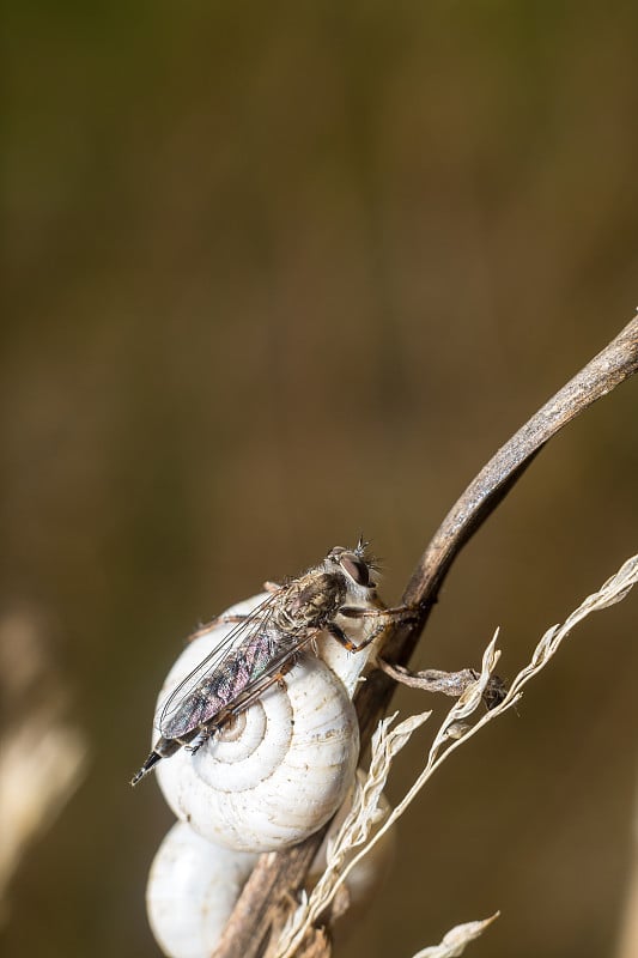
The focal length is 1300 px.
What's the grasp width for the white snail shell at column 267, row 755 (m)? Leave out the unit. 0.01
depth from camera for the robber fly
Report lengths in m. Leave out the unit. 0.07
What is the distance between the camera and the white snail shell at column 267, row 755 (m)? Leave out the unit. 0.06
